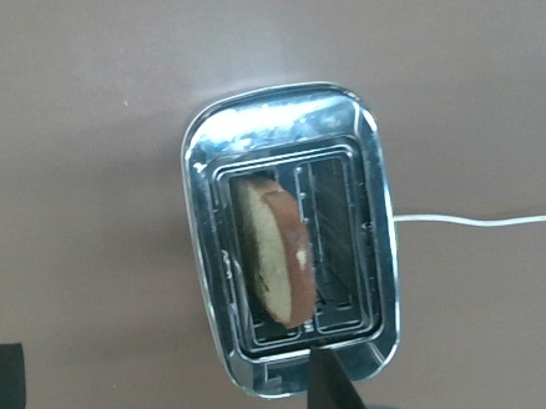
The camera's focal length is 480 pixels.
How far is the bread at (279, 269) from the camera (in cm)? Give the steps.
Physical size: about 10.9 cm
Endpoints: (267, 178), (287, 327)
Apparent size = sqrt((287 - 267)^2 + (327 - 178)^2) = 150 px
Distance from the camera = focal length * physical size / apparent size = 480 * 10.9 / 150 = 34.9 cm
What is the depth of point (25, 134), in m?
0.534
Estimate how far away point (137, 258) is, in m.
0.561
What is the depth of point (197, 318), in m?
0.576
